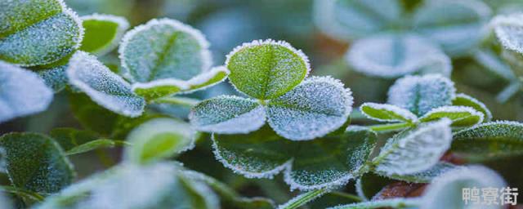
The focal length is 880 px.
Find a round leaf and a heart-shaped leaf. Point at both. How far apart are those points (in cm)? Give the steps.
Round leaf: at (266, 68), depth ≈ 11.7 cm
Heart-shaped leaf: at (297, 157), depth ≈ 12.3 cm
Gap across the image ≈ 1.3 cm
Depth gap = 12.3 − 11.7 = 0.6 cm
Total distance = √(gap across the image² + depth gap²) = √(1.3² + 0.6²) = 1.4 cm
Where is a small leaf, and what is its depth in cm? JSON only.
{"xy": [397, 56], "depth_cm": 16.5}
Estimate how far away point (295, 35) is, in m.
0.197
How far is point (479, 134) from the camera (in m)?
0.118
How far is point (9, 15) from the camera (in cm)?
11.3
